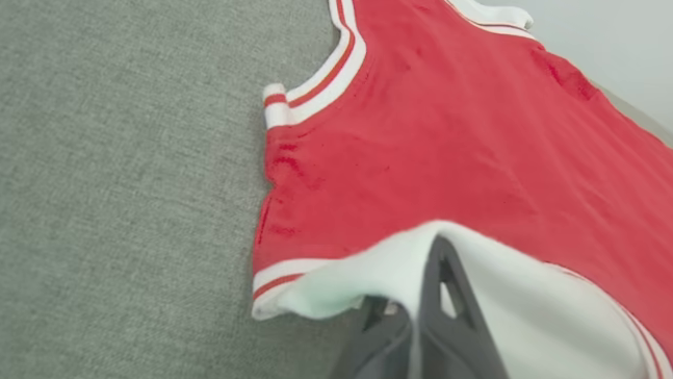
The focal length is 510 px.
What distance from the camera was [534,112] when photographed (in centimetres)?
32.3

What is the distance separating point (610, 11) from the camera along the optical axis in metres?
0.607

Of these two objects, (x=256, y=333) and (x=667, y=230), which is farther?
(x=667, y=230)

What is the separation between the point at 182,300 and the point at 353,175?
0.294ft

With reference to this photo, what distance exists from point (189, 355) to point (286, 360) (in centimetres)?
3.0

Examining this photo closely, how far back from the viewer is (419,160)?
0.242 metres

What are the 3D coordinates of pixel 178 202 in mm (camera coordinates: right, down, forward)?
(-54, 5, 183)

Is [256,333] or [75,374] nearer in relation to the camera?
[75,374]

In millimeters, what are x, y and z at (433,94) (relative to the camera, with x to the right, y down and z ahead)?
(54, -52, 277)

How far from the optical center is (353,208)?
0.686ft

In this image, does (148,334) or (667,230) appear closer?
(148,334)

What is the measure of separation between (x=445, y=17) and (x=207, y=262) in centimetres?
25.8

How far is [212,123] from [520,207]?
0.498 feet

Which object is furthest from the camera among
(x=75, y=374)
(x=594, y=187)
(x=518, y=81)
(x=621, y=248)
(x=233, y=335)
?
(x=518, y=81)

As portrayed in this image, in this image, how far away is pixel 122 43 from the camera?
214 millimetres

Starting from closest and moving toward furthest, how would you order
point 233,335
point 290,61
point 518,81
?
point 233,335
point 290,61
point 518,81

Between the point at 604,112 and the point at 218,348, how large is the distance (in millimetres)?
368

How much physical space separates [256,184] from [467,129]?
123 mm

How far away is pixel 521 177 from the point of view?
27.1cm

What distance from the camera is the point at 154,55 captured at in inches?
8.53

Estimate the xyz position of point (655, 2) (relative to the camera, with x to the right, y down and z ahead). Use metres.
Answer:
(0.397, -0.236, 0.592)

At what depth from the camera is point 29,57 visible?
7.61 inches

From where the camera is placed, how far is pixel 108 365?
0.147 meters
